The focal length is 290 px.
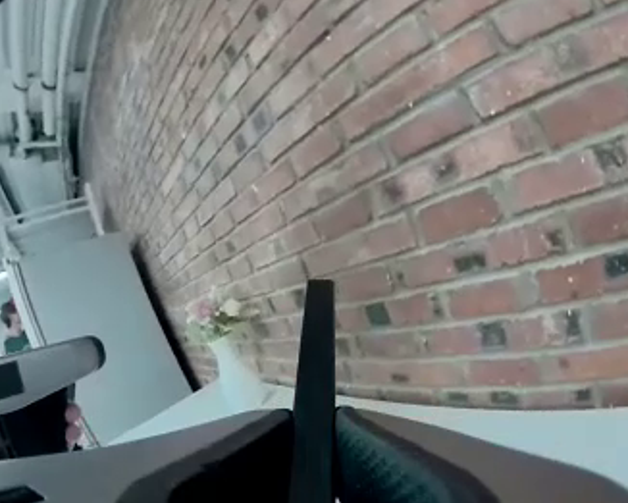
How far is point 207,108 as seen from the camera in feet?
2.147

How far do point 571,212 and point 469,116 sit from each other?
0.165m

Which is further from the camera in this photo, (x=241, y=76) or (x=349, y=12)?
(x=241, y=76)

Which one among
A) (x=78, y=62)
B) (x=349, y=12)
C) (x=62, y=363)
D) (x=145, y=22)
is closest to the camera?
(x=62, y=363)

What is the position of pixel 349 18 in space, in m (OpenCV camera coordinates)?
(0.052, -0.347, 0.369)

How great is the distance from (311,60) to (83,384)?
1411mm

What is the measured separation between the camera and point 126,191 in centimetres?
128.4

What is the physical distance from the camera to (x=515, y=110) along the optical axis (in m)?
0.278

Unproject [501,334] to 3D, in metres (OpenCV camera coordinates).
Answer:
(0.261, 0.113, 0.355)

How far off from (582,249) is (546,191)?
0.080 meters

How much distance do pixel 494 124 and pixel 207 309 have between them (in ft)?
2.155

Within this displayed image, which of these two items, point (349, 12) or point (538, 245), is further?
point (349, 12)

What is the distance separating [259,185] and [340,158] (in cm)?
21.6

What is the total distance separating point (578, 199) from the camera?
0.258 meters

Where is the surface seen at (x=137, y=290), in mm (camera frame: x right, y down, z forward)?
(-836, 178, 1255)

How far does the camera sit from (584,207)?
256mm

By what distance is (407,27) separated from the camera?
32.5 centimetres

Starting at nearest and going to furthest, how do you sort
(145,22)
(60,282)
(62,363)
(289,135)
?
(62,363) < (289,135) < (145,22) < (60,282)

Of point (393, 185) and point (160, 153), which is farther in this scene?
point (160, 153)

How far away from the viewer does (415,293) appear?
434 millimetres

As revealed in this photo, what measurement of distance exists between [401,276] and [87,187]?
203.2cm

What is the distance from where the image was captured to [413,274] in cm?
42.8

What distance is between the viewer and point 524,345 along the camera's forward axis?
1.101ft
